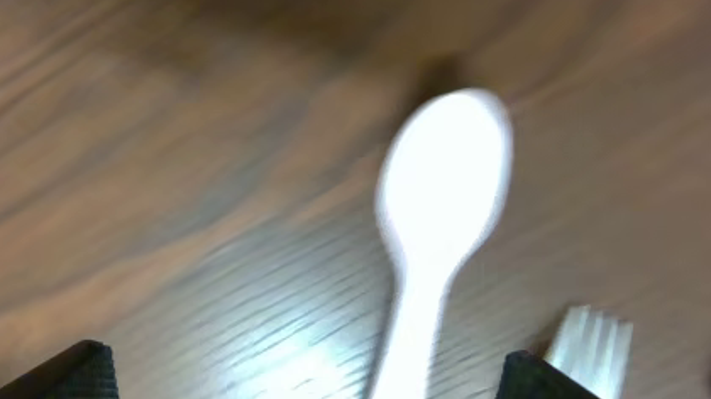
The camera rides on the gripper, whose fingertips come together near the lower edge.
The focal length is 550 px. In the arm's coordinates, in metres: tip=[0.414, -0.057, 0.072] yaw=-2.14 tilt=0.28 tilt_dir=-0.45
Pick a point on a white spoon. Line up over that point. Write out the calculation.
White spoon: at (440, 188)
Going straight down, the gripper lands at: (312, 258)
Error right in the picture ≈ 0.038 m
Error up in the picture ≈ 0.024 m
Picture right, in the arm's axes = (cos(yaw), sin(yaw)) = (cos(-2.14), sin(-2.14)) = (-0.539, -0.842)
Picture up, in the arm's axes = (-sin(yaw), cos(yaw)) = (0.842, -0.539)
Move = error right * picture right + error up * picture up = 0.038 * (-0.539, -0.842) + 0.024 * (0.842, -0.539) = (0.000, -0.045) m
Goal = tip + move = (0.414, -0.057) + (0.000, -0.045) = (0.414, -0.102) m
Distance to move = sqrt(0.000^2 + (-0.045)^2) = 0.045 m
Lined up to begin with (within 0.02 m)? 0.045 >= 0.02, so no
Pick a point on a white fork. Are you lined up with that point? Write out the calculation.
White fork: at (591, 342)
Going straight down, the gripper lands at: (312, 258)
Error right in the picture ≈ 0.091 m
Error up in the picture ≈ -0.027 m
Picture right, in the arm's axes = (cos(yaw), sin(yaw)) = (cos(-2.14), sin(-2.14)) = (-0.539, -0.842)
Picture up, in the arm's axes = (-sin(yaw), cos(yaw)) = (0.842, -0.539)
Move = error right * picture right + error up * picture up = 0.091 * (-0.539, -0.842) + (-0.027) * (0.842, -0.539) = (-0.072, -0.062) m
Goal = tip + move = (0.414, -0.057) + (-0.072, -0.062) = (0.342, -0.119) m
Distance to move = sqrt((-0.072)^2 + (-0.062)^2) = 0.095 m
Lined up (within 0.02 m)? 0.095 >= 0.02, so no
